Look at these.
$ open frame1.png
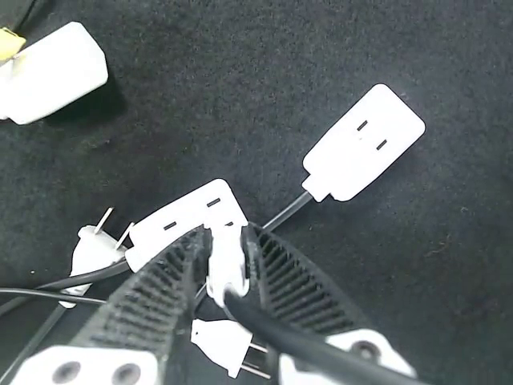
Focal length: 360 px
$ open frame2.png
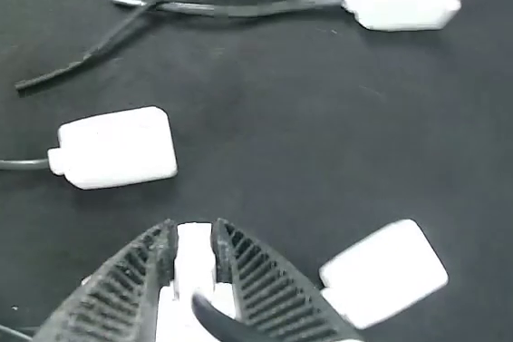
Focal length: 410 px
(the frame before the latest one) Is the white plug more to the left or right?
right

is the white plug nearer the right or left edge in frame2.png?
left

